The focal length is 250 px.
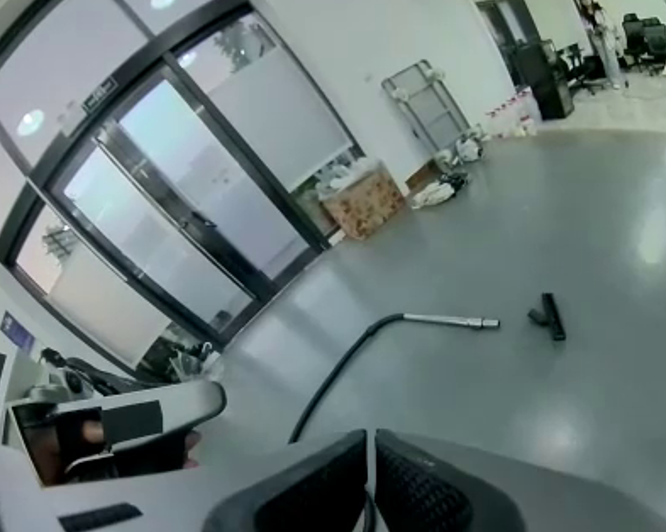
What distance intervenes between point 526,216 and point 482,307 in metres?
0.733

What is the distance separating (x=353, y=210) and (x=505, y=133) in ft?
6.530

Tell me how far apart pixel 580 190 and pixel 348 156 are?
2.134 metres

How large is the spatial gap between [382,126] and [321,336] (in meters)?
2.064

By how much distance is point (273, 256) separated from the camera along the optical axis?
265.5 centimetres

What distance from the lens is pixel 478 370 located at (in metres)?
0.797

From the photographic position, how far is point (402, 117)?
2406 mm

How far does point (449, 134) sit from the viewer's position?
2.435 meters

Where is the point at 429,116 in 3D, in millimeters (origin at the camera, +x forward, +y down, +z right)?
(2369, -1566, 927)

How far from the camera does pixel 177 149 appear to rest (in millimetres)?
2153

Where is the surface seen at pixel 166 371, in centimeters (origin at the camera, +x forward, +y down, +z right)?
(257.8, 113.2, -194.2)

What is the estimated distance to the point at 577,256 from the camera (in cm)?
84.3

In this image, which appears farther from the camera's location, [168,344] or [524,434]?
[168,344]

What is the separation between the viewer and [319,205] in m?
2.717

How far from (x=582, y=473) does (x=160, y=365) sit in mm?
3462

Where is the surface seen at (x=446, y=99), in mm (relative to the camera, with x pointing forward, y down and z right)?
(2370, -1817, 1126)

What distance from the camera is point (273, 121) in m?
2.377

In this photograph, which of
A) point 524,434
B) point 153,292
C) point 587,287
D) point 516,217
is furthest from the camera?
point 153,292

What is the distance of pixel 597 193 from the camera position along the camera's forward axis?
1.000 metres

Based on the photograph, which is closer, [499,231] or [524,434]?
[524,434]

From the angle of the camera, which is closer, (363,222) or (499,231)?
(499,231)

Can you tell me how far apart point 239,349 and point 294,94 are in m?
2.500

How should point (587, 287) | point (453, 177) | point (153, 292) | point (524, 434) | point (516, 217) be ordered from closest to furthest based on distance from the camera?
point (524, 434) → point (587, 287) → point (516, 217) → point (453, 177) → point (153, 292)
